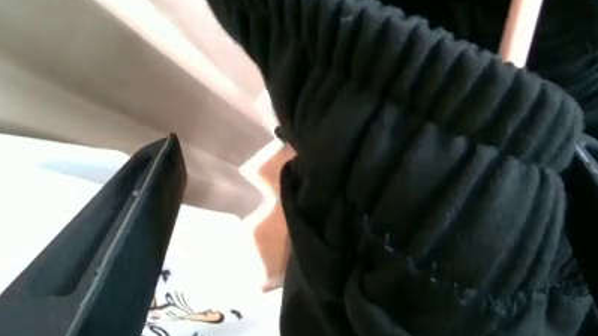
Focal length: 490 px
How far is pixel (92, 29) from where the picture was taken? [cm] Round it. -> 67 cm
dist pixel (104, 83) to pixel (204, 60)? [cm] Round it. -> 28 cm
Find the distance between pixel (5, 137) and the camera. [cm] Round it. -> 54 cm
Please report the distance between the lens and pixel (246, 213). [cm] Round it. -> 124 cm
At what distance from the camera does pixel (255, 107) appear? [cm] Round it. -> 123 cm
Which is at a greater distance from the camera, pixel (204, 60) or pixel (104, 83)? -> Pixel (204, 60)
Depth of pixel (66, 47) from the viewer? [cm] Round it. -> 67 cm
